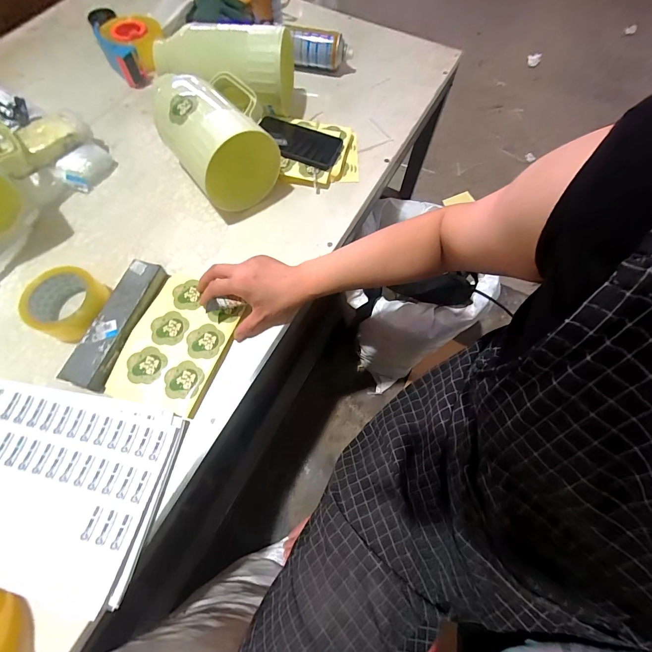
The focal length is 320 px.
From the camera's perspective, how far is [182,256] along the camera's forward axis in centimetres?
54.9

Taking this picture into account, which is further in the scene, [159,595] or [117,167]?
[159,595]

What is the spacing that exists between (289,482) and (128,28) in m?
1.16

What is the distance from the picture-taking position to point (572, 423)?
0.750ft

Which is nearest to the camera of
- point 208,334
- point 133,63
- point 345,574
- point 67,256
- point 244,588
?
point 345,574

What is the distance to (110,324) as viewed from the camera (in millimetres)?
467

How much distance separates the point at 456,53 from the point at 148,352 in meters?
0.94

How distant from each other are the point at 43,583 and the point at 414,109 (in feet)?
3.29

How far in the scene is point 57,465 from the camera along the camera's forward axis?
40.3cm

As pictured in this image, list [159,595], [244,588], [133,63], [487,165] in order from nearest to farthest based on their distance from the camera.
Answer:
1. [244,588]
2. [133,63]
3. [159,595]
4. [487,165]

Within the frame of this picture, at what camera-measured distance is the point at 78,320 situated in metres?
0.47

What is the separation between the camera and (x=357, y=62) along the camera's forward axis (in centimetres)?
76.0

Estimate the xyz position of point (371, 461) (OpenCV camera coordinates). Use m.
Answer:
(0.065, 0.194, 0.462)

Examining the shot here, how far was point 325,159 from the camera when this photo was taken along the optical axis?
2.617 feet

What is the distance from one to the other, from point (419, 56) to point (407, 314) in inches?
24.76

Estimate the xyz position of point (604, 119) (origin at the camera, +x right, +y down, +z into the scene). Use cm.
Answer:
(147.1, -108.9, 170.7)

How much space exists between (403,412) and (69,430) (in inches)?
17.59

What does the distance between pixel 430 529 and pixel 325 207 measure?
21.49 inches

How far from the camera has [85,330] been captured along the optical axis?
475mm

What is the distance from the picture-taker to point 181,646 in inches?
16.26

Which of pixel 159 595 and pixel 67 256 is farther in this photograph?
pixel 159 595

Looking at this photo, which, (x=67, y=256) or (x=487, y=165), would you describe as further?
(x=487, y=165)

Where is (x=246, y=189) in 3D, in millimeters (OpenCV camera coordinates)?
(-135, -232, 551)
